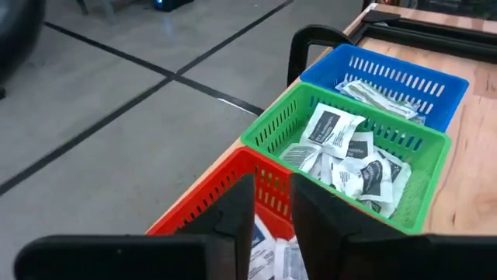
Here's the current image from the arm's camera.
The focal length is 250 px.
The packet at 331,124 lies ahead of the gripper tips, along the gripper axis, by 15.8 centimeters.
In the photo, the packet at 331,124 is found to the right of the gripper.
